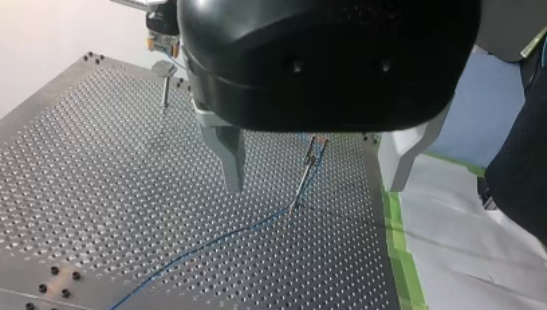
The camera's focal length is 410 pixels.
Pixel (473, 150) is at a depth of 126.3cm.
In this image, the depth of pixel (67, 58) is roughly 162.9cm.
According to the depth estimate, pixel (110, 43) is 156.6cm from the camera.
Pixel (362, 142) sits 110.7cm from the camera.
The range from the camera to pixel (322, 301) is 64.8cm.
